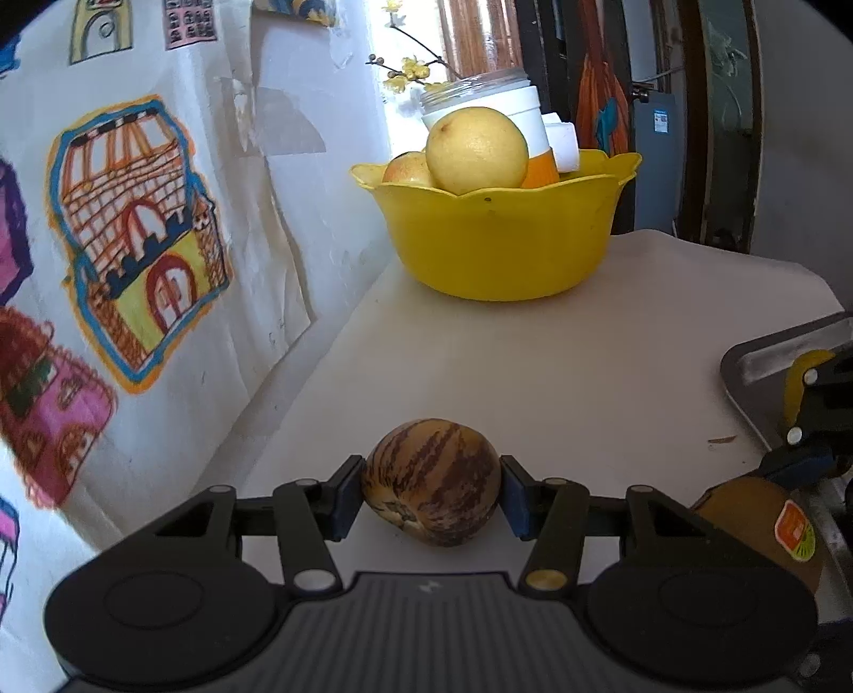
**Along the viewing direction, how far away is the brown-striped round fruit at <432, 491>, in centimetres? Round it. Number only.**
12

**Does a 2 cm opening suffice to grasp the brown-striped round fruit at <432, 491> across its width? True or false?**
False.

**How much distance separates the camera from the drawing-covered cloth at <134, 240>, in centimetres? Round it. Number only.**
11

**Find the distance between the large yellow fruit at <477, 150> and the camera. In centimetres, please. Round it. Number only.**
17

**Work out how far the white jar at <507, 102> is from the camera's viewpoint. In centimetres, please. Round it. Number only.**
20

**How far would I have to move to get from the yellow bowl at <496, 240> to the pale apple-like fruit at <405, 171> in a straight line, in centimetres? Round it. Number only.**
7

